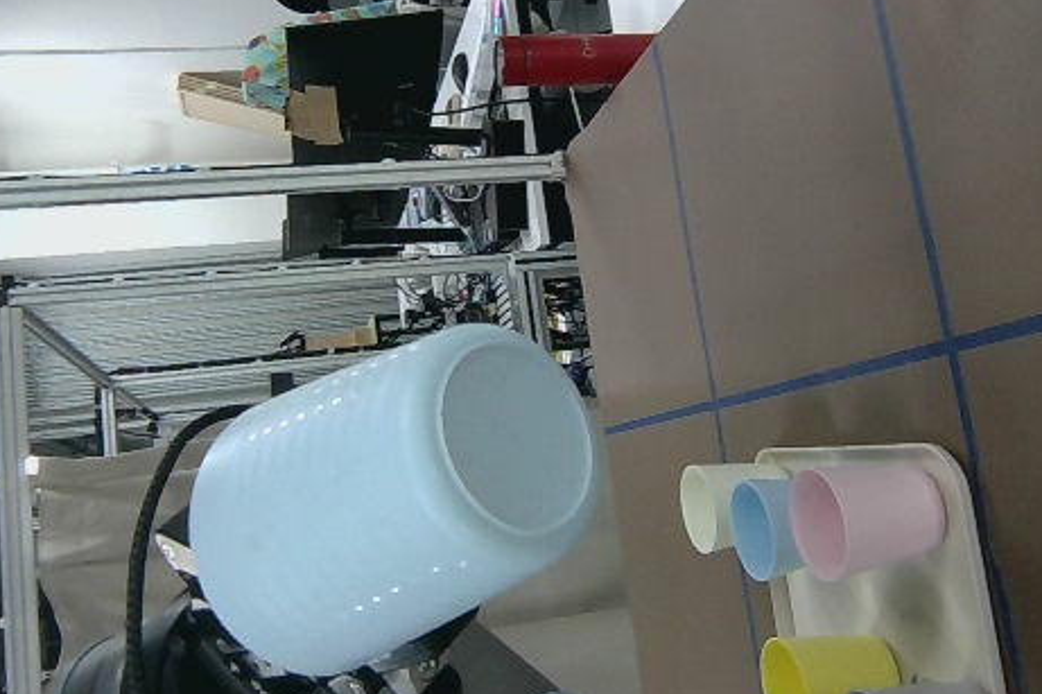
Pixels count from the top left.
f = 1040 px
* **the white plastic cup at 403,487 width estimate:** 68 mm
* **camera proximity the pink cup at 860,516 vs the white plastic cup at 403,487:** the white plastic cup
* **the pink cup at 860,516 grasp width:** 63 mm
